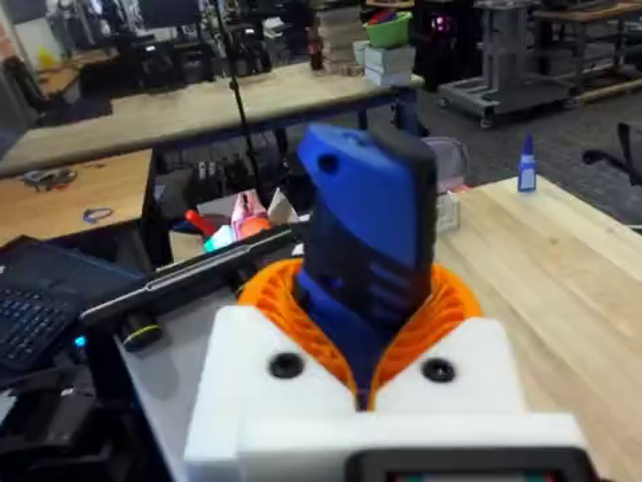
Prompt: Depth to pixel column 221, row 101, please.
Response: 220.5 centimetres

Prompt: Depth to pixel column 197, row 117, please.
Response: 203.9 centimetres

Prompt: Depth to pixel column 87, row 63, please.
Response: 382.0 centimetres

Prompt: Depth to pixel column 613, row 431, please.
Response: 47.5 centimetres

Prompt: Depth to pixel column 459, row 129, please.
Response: 367.1 centimetres

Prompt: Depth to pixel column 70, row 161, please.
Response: 184.4 centimetres

